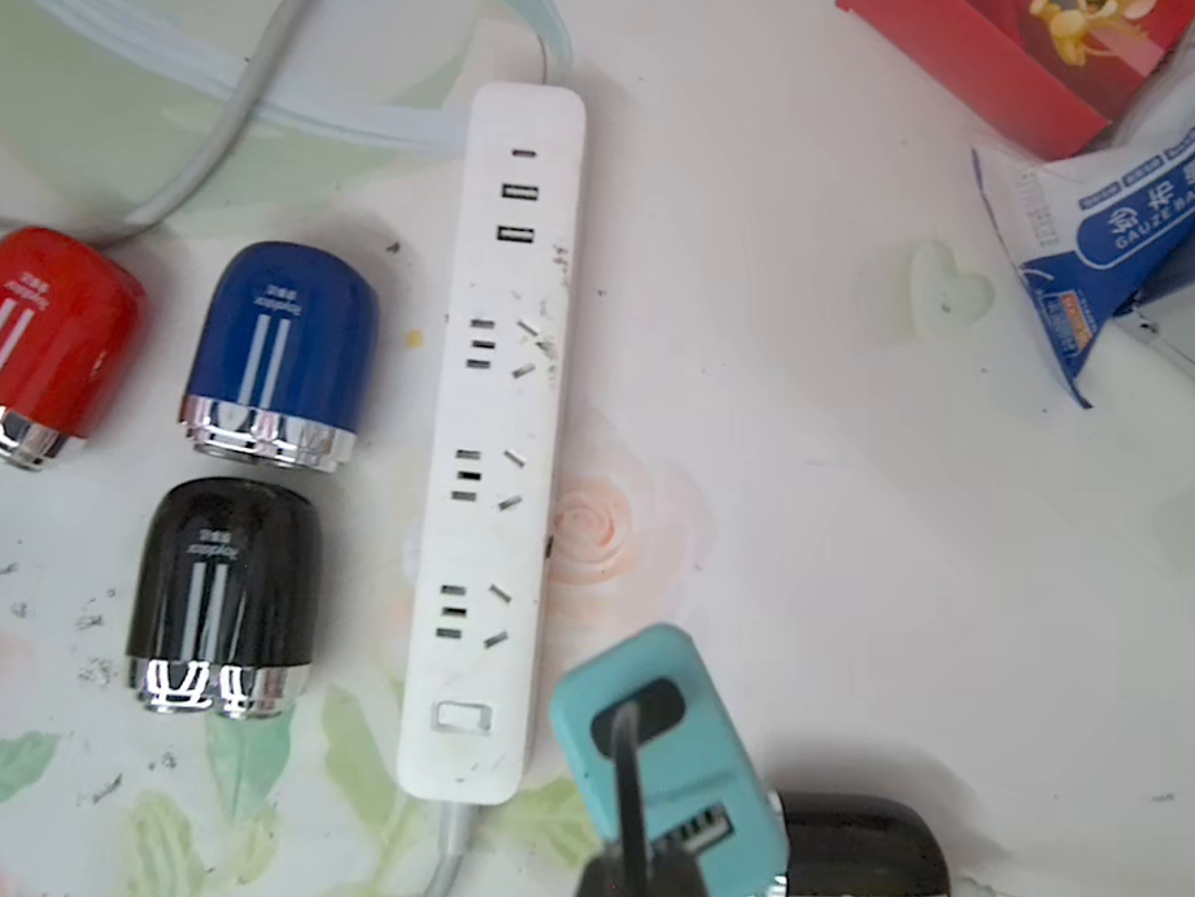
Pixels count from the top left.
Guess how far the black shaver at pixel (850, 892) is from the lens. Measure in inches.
About 10.6 in.
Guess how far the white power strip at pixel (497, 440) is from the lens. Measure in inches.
About 11.4 in.
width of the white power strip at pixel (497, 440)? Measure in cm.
About 4.1 cm.
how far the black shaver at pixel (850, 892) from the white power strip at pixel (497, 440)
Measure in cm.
About 17.2 cm.
